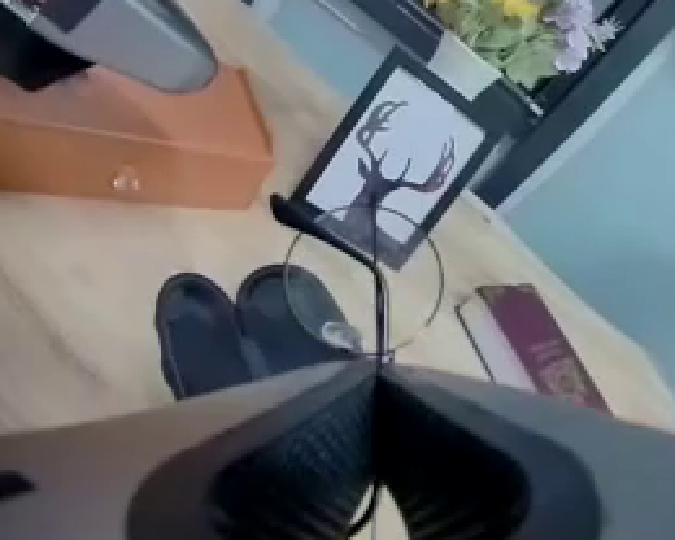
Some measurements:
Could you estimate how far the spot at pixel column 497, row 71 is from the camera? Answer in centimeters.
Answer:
Estimated at 35.3 centimeters.
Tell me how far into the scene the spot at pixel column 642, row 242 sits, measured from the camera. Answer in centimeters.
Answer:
Maybe 97.4 centimeters.
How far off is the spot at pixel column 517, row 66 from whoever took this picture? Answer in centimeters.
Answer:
Around 36.7 centimeters.
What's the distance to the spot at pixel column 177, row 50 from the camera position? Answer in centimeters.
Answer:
I'd say 13.6 centimeters.
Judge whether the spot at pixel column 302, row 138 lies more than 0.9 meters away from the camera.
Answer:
Nope.
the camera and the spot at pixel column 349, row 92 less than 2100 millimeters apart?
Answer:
Yep.
